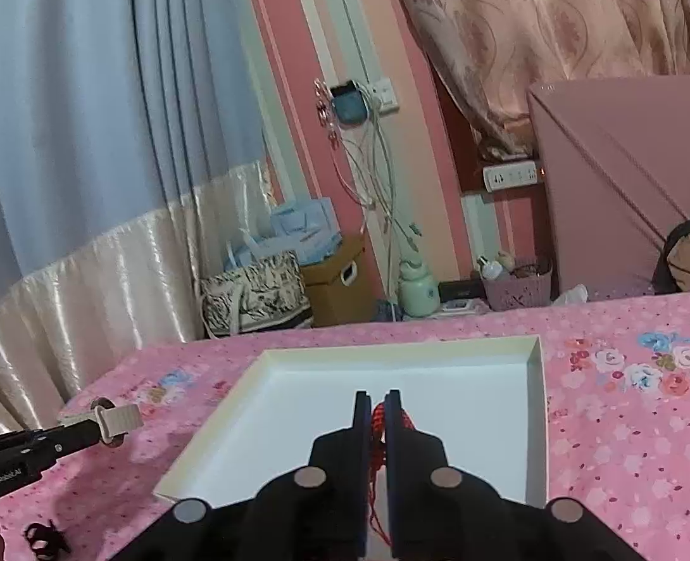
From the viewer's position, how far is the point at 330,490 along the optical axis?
0.074 m

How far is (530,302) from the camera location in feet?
3.140

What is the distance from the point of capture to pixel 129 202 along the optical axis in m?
0.677

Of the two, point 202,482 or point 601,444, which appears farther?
point 202,482

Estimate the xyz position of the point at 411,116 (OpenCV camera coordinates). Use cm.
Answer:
(17.3, -44.4, 97.5)

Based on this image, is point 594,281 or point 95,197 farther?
point 594,281

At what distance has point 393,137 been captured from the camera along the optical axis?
101.9 cm

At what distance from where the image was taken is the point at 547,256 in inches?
39.42

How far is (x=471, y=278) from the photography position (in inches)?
43.85

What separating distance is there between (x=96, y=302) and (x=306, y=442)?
553 mm

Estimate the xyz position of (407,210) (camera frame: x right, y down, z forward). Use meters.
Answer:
(0.177, -0.200, 1.091)

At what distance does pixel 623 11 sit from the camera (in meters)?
0.617

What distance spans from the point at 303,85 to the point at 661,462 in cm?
114.8

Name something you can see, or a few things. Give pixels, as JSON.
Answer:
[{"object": "small black hair tie", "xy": [46, 542]}, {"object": "red cord bracelet", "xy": [379, 443]}]

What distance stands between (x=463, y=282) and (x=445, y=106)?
1.654ft

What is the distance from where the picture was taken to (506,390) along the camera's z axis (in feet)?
1.110

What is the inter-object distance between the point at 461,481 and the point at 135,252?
30.68 inches

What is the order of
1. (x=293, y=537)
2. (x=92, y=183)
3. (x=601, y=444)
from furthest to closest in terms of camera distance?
(x=92, y=183), (x=601, y=444), (x=293, y=537)
